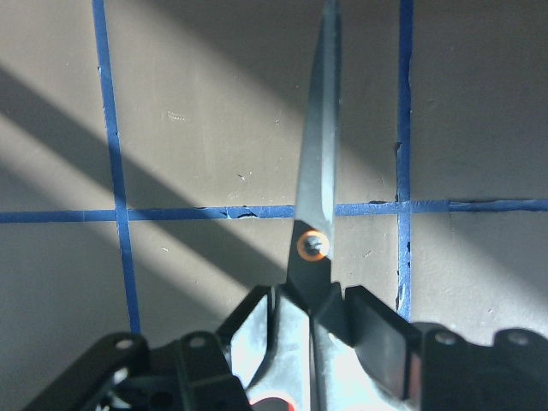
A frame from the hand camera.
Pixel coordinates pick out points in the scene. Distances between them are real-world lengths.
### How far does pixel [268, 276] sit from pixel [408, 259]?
They're about 12 cm apart.

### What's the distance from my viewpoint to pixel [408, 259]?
About 33 cm.

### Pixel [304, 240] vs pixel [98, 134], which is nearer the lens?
It looks like pixel [304, 240] is nearer.

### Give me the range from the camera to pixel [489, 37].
Around 30 cm.

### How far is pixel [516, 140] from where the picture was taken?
Pixel [516, 140] sits about 31 cm away.

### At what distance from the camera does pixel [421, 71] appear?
The depth is 30 cm.

